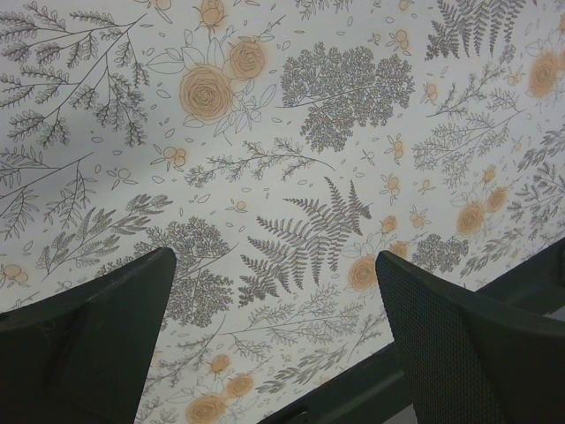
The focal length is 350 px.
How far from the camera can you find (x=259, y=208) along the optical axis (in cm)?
30.2

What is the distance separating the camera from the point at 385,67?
303mm

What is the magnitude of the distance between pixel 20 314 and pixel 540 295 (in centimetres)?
62.1

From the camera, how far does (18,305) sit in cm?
25.7

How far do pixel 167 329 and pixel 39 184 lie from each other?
157 mm

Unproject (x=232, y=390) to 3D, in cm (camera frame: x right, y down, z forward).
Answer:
(-4.4, 18.0, 35.3)

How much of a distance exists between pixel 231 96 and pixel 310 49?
7.5cm

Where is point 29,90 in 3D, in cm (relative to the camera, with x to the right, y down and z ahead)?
(-15.8, -8.0, 22.0)

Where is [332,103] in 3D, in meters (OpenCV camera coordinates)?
(0.049, -0.095, 0.296)

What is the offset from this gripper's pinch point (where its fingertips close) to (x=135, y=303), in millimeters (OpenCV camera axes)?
(-44, 10, -38)

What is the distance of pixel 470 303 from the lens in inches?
3.41

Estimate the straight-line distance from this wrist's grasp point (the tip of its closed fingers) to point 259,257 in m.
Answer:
0.169

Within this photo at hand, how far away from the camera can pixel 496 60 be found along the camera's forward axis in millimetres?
343

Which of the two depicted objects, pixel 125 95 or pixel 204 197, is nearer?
pixel 125 95

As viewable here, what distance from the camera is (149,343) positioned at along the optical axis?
124 mm

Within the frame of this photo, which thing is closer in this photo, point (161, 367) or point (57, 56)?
point (57, 56)

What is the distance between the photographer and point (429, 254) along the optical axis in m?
0.393

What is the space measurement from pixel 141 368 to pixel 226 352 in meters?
0.234

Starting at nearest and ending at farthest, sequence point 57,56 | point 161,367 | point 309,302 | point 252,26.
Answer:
1. point 57,56
2. point 252,26
3. point 161,367
4. point 309,302

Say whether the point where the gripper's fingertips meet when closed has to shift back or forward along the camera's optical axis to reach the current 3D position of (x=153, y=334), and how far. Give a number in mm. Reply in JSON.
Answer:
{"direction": "back", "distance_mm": 22}

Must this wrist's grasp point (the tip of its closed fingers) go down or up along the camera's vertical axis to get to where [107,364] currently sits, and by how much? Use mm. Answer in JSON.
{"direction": "down", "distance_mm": 23}

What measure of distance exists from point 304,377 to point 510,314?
1.126 feet

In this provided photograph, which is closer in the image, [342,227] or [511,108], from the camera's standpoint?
[342,227]

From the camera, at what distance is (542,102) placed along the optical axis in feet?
1.256

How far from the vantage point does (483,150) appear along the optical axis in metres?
0.374

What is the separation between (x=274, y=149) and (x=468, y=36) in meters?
0.218

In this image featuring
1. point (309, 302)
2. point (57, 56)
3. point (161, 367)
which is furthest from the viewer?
point (309, 302)
